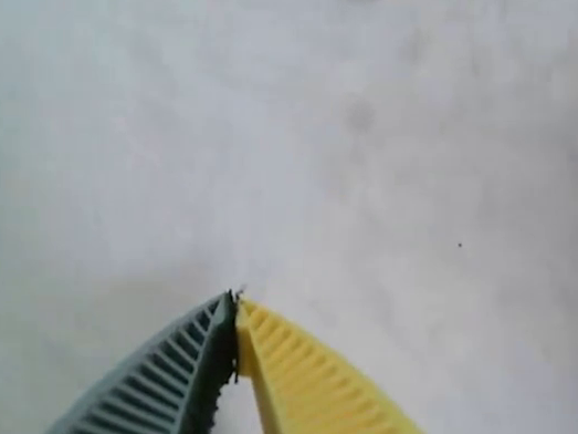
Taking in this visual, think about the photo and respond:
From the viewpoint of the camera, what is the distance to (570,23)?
0.189 metres

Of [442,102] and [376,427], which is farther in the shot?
[442,102]

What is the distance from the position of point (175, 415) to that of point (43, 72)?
0.543ft

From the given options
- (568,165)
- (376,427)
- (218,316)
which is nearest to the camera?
(376,427)

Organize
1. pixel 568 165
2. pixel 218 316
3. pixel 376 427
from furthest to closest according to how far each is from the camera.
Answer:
pixel 568 165 → pixel 218 316 → pixel 376 427

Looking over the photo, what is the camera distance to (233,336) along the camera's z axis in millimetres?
123

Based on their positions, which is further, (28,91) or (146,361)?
(28,91)

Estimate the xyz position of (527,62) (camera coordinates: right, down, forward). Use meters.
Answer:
(0.087, -0.056, 0.187)

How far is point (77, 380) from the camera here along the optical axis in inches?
6.43

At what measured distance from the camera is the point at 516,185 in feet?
0.573

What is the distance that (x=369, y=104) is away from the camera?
0.186 m

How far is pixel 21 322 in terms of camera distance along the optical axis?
0.558 ft

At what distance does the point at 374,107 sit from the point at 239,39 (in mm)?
60

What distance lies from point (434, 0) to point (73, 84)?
5.67 inches

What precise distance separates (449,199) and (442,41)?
0.199 feet

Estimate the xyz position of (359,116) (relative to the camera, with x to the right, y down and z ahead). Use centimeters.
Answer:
(2.6, -3.7, 18.5)

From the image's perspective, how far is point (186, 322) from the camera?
118 mm

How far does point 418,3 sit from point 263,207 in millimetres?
98

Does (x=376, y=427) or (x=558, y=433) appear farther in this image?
(x=558, y=433)

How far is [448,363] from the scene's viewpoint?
155 millimetres

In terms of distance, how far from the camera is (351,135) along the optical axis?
18.4cm

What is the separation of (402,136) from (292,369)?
0.352 feet

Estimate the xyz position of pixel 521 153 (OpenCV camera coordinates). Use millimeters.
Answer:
(81, -22, 178)
